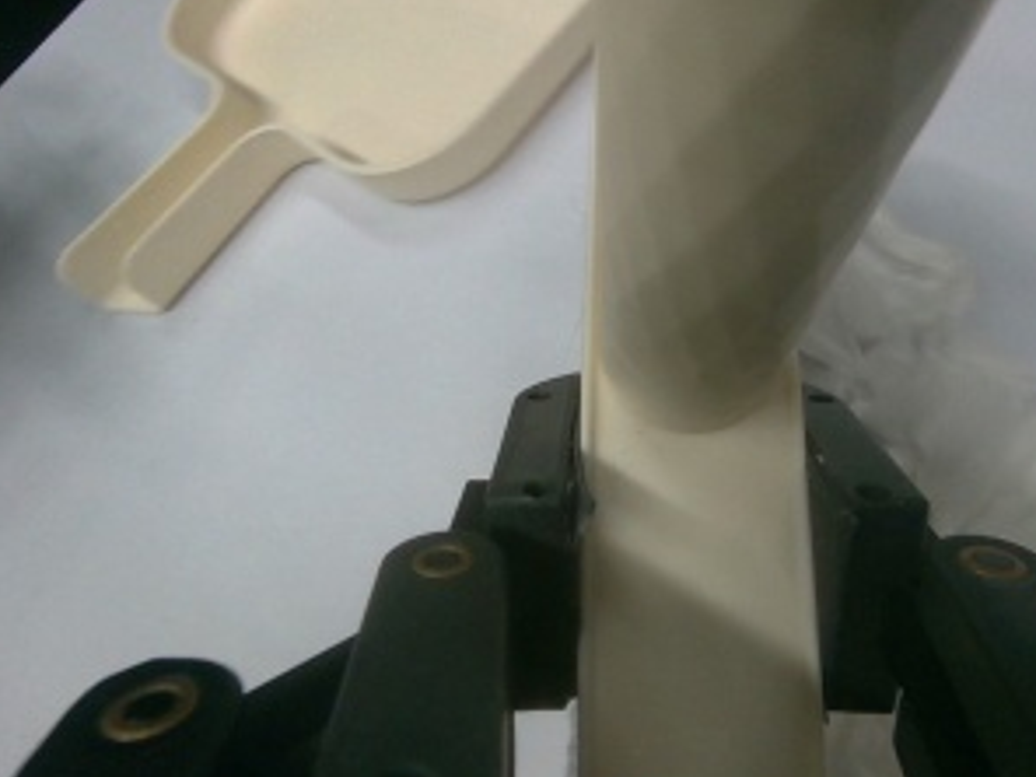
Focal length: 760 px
need width of the handle at pixel (141, 253)
a) 0.03 meters
b) 0.01 meters
c) 0.02 meters
Answer: a
How far is the handle at pixel (141, 253) from where the picture was taken?
a) 0.13 meters
b) 0.79 meters
c) 0.43 meters
d) 0.24 meters
Answer: d
